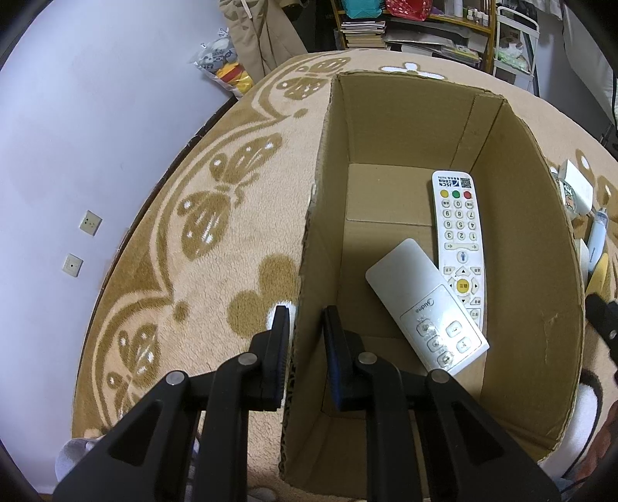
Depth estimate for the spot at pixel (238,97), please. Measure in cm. 101.5 cm, roughly.
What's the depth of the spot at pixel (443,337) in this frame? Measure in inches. Somewhere near 5.5 in.
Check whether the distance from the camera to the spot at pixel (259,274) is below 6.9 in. no
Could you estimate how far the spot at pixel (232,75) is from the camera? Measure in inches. Estimated at 33.2 in.
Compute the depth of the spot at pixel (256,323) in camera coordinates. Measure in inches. It's roughly 8.1 in from the lens.
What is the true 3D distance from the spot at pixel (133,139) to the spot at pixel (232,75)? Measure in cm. Best guess: 53.2 cm.
